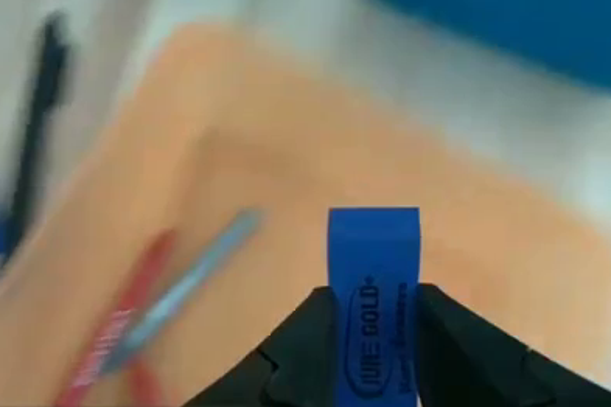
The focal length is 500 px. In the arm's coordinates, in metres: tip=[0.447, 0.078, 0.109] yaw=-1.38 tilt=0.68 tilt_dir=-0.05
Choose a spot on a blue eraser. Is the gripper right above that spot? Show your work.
Blue eraser: at (375, 319)
Where the gripper would land: (370, 305)
Offset right in the picture ≈ -0.002 m
Offset up in the picture ≈ -0.004 m
Picture right, in the arm's axes = (cos(yaw), sin(yaw)) = (cos(-1.38), sin(-1.38)) = (0.190, -0.982)
Picture up, in the arm's axes = (-sin(yaw), cos(yaw)) = (0.982, 0.190)
Move = offset right × picture right + offset up × picture up = -0.002 × (0.190, -0.982) + (-0.004) × (0.982, 0.190) = (-0.004, 0.001) m
New position = tip + move = (0.447, 0.078) + (-0.004, 0.001) = (0.443, 0.079) m
Distance to move = √((-0.004)² + 0.001²) = 0.004 m
Lined up (within 0.02 m)? 0.004 < 0.02, so yes
